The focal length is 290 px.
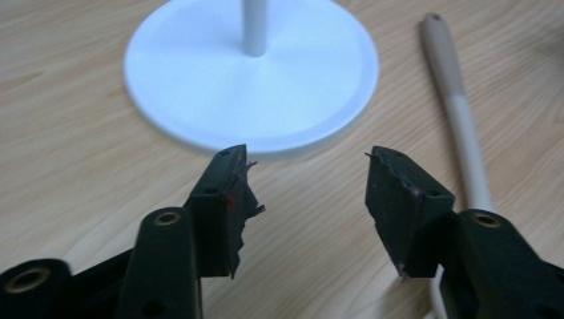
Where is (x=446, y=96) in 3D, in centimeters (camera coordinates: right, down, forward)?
(13.2, -5.1, 23.0)

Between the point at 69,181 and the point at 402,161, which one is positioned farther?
the point at 69,181

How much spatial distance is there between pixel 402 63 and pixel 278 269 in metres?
0.21

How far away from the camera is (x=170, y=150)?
204 mm

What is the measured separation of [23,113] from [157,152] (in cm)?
11.1

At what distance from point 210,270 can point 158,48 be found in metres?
0.22

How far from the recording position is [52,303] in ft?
0.16

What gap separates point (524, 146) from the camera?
0.22m

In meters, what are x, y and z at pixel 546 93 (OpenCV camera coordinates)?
(0.233, -0.059, 0.253)

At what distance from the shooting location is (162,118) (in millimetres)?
207

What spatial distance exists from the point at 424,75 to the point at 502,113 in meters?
0.07

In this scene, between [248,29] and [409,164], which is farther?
[248,29]

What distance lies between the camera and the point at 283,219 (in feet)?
0.60

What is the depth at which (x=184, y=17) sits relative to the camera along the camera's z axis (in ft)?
0.88

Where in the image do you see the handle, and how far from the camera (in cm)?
[459, 113], 21.8 cm

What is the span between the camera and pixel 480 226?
6.6 centimetres

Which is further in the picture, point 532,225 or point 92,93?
point 92,93

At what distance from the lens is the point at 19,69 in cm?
23.7
